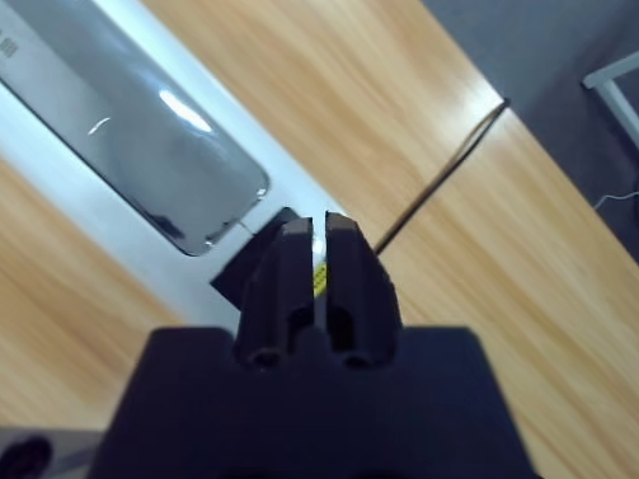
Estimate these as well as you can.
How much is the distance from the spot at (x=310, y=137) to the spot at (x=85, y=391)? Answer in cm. 32.2
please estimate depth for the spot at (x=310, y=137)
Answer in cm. 40.1
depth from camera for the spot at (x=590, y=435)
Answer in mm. 480
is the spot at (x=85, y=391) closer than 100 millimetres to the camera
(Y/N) N
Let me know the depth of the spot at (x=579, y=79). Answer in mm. 1486
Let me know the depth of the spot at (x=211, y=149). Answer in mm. 161
